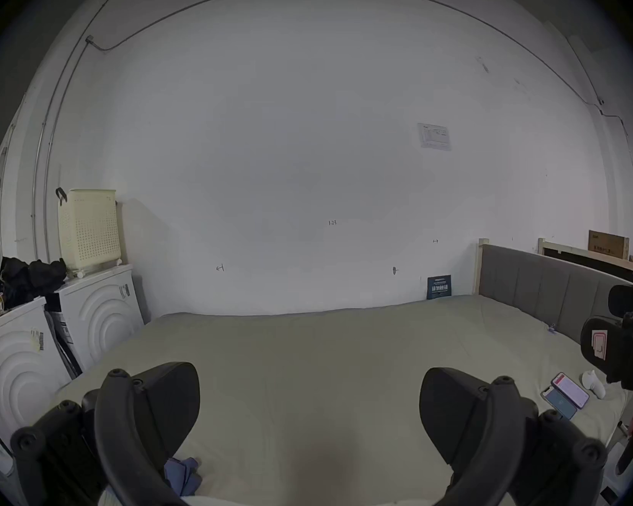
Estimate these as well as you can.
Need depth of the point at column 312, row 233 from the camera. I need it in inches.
The point at column 312, row 233 sits about 44.3 inches away.
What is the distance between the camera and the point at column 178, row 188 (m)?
It's about 1.062 metres away.
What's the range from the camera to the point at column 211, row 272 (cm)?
Estimated at 113.5 centimetres.
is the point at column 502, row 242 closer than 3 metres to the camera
yes
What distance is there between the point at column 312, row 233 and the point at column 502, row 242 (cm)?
~133.7 centimetres
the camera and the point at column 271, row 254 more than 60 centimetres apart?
yes
